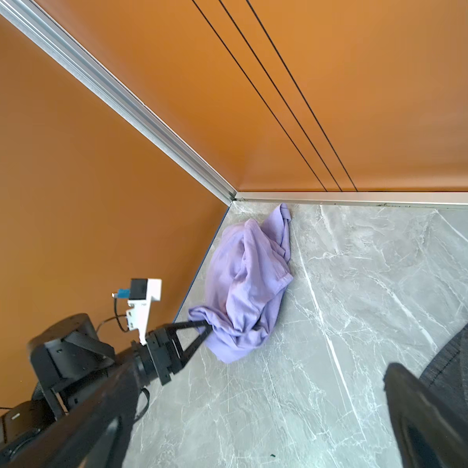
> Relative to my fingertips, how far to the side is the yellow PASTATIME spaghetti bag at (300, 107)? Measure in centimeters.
No yellow PASTATIME spaghetti bag visible
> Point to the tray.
Not visible
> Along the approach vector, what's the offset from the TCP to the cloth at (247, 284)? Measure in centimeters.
About 31.6cm
